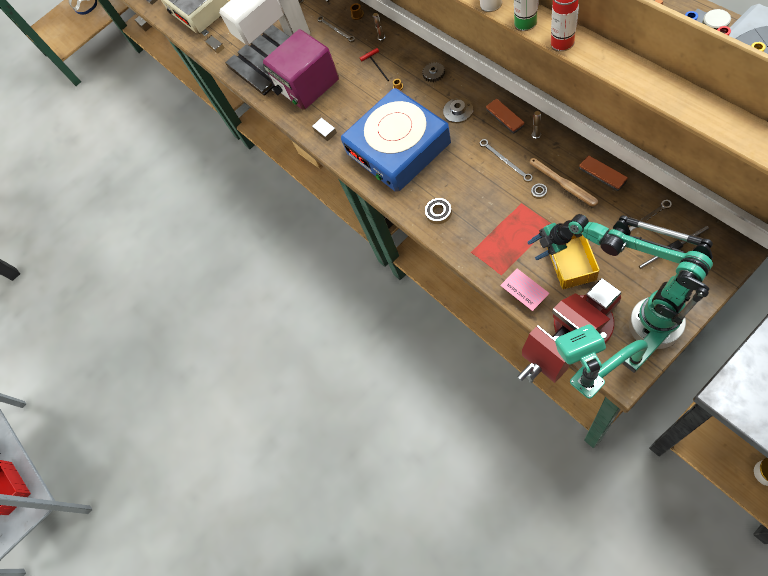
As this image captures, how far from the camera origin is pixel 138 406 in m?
3.021

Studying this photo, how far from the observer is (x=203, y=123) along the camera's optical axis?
3.700 metres

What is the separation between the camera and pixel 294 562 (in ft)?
8.445

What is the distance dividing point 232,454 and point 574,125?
2.028 meters

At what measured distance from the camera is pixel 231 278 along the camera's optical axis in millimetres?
3210

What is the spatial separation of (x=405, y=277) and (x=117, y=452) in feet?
5.340

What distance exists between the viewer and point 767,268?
2.658 metres

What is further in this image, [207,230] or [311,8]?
[207,230]

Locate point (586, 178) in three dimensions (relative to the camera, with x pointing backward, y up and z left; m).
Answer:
(-2.004, 0.359, -0.664)

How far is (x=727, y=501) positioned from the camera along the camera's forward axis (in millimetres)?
2337

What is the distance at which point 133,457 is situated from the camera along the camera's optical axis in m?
2.918

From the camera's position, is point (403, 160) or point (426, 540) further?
point (426, 540)

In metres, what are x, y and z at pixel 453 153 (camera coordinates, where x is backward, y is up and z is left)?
(-2.152, 0.474, -0.245)

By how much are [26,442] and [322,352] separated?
157.8 cm

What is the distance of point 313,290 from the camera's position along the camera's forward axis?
3.080 meters

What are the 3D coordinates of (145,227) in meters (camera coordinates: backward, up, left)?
(-3.468, 0.343, 1.354)

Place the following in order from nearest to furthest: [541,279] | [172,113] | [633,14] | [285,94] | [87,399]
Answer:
[633,14] < [541,279] < [285,94] < [87,399] < [172,113]

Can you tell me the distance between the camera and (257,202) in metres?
3.375

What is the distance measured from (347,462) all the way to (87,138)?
2.683 metres

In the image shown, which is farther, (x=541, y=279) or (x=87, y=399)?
(x=87, y=399)

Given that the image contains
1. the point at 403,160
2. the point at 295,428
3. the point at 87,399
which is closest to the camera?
the point at 403,160

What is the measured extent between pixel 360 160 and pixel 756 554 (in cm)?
204.2

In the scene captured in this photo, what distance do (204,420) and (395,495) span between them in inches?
39.09
